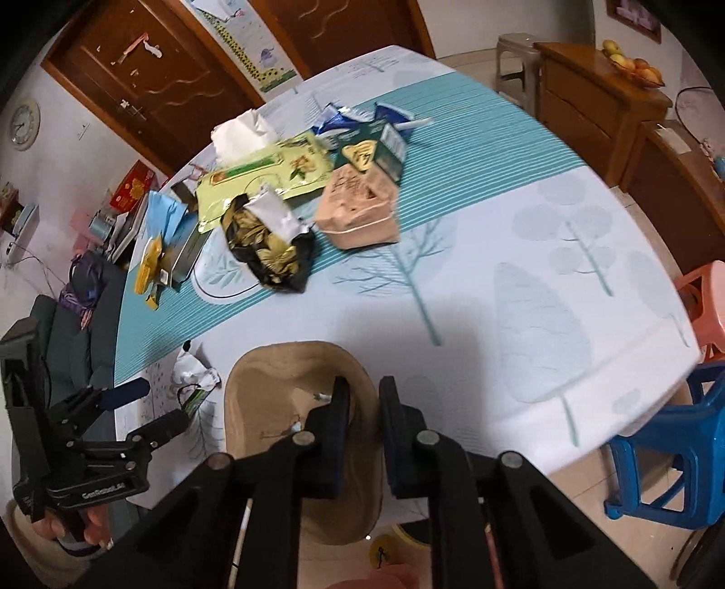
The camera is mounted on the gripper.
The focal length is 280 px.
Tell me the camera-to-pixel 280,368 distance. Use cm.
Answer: Along the camera's viewing axis, pixel 280,368 is 12.7 cm out.
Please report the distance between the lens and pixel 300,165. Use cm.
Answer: Pixel 300,165 lies at roughly 22.9 cm from the camera.
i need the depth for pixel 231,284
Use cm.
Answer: From the viewpoint of this photo, pixel 231,284 is 24.3 cm away.
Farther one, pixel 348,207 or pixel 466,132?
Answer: Between pixel 348,207 and pixel 466,132, the more distant from the lens is pixel 466,132.
